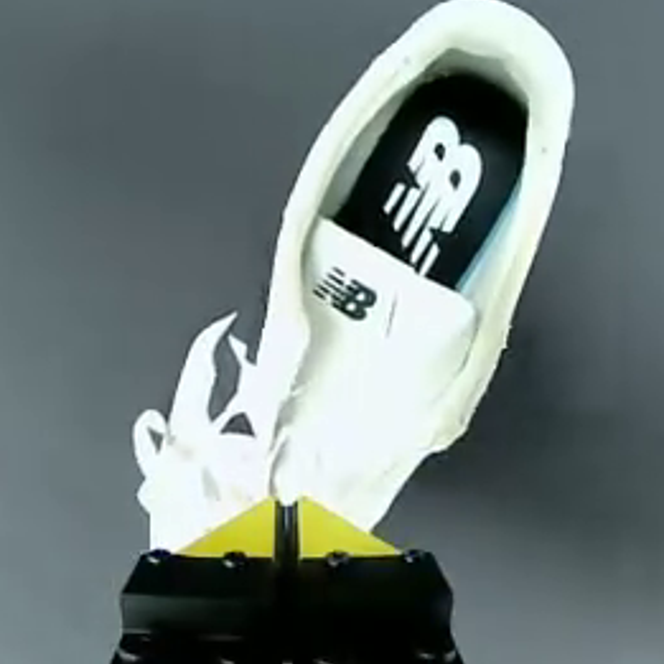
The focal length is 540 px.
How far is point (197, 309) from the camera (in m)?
0.256
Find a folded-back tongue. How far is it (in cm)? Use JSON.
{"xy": [390, 337], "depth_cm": 14.5}
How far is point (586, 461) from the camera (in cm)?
23.9
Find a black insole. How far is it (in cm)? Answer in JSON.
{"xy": [441, 174], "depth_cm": 19.5}
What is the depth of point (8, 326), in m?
0.275
